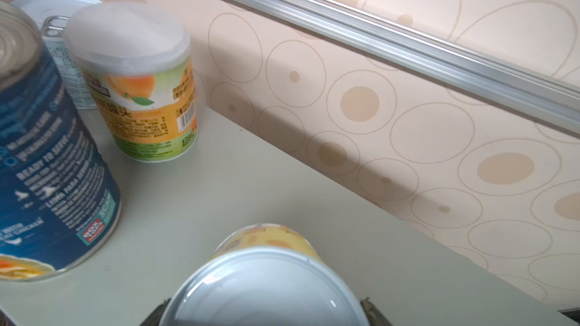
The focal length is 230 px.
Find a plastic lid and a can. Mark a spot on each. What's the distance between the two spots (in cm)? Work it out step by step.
Plastic lid: pixel (125, 38), depth ≈ 14.4 cm
Can: pixel (28, 190), depth ≈ 9.8 cm
Difference across the image ≈ 8.9 cm
Depth difference = 14.4 - 9.8 = 4.6 cm
Total distance = √(difference across the image² + depth difference²) = √(8.9² + 4.6²) = 10.0 cm
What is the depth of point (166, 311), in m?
0.070
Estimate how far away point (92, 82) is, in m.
0.147
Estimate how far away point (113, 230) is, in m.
0.164
